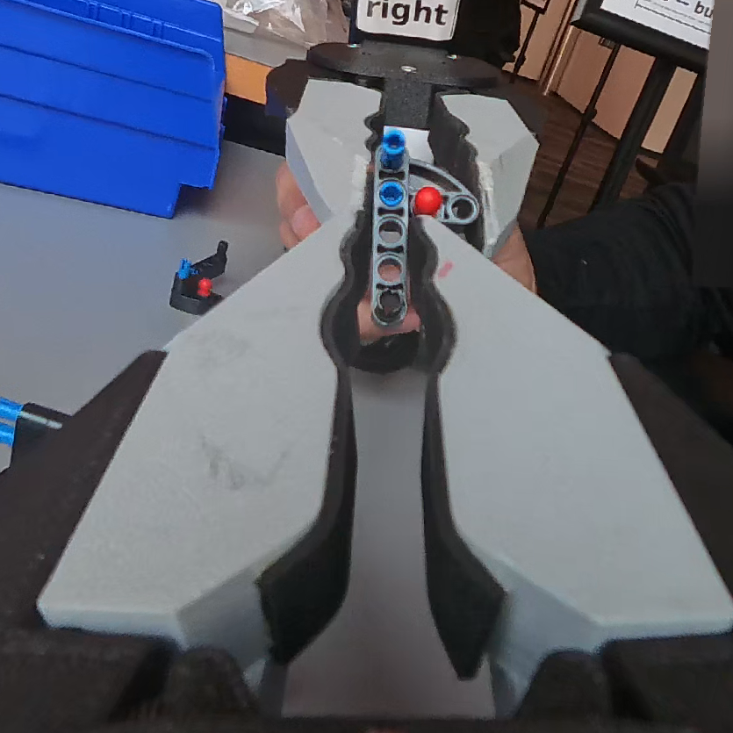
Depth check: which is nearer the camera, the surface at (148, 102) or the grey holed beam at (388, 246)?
grey holed beam at (388, 246)
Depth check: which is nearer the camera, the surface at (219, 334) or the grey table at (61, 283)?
surface at (219, 334)
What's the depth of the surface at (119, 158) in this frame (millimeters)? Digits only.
385
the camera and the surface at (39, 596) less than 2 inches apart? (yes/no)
No
